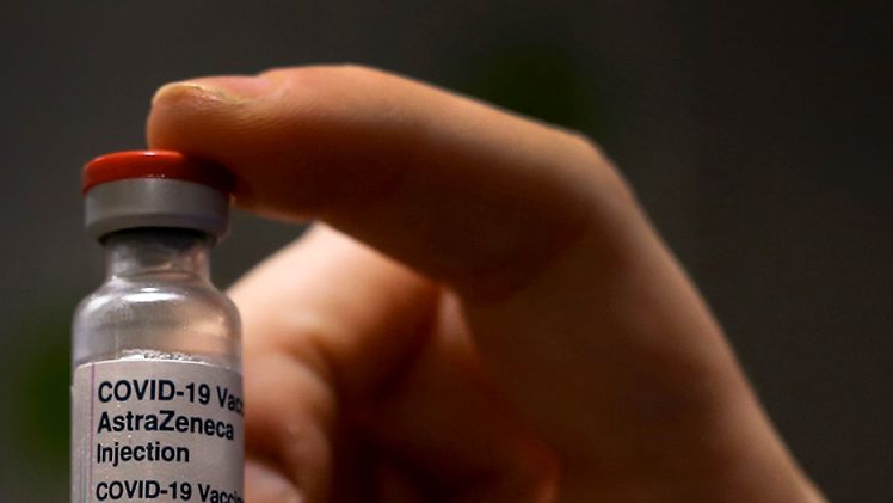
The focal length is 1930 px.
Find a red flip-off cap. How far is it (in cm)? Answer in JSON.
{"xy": [155, 169], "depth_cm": 18.6}
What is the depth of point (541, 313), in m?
0.230
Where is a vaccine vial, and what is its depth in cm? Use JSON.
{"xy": [158, 453], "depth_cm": 17.6}
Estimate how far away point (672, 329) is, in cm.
23.1
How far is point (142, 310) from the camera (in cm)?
18.3
